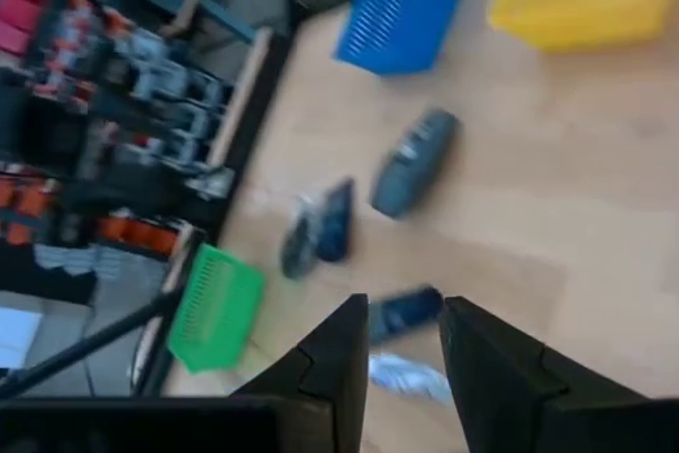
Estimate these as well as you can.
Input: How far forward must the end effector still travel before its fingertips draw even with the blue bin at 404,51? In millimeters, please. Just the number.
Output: 365
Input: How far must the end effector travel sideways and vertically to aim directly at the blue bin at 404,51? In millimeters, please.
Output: right: 31 / up: 82
